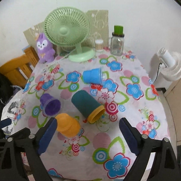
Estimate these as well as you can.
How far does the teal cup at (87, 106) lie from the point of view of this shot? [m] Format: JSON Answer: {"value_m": 0.256}
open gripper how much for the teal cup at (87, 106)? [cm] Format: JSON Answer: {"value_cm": 6.3}
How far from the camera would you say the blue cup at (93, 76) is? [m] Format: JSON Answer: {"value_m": 0.322}
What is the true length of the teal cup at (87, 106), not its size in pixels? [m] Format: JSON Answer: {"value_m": 0.118}
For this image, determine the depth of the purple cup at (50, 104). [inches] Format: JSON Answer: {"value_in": 11.1}
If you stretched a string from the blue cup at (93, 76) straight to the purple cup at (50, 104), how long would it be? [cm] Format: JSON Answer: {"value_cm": 18.9}
